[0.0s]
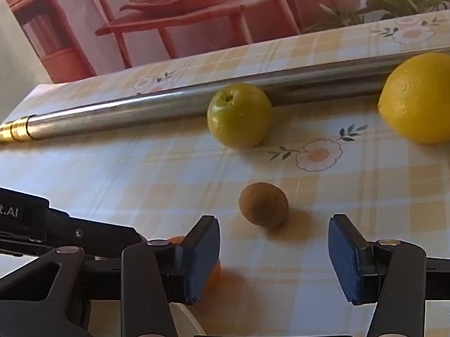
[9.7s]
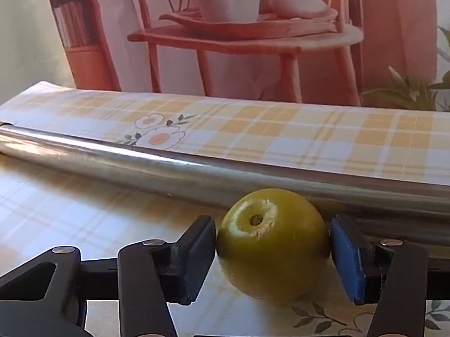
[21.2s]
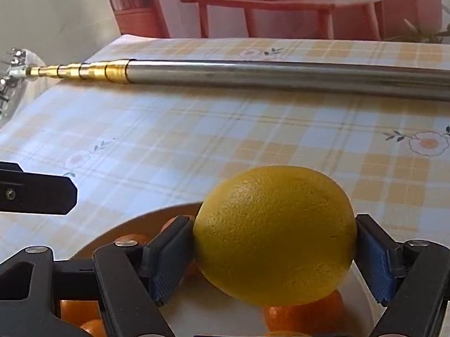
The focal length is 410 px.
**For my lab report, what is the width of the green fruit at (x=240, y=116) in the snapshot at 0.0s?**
4.8 cm

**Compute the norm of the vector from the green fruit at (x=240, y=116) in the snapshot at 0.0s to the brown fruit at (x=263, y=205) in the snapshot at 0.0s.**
7.6 cm

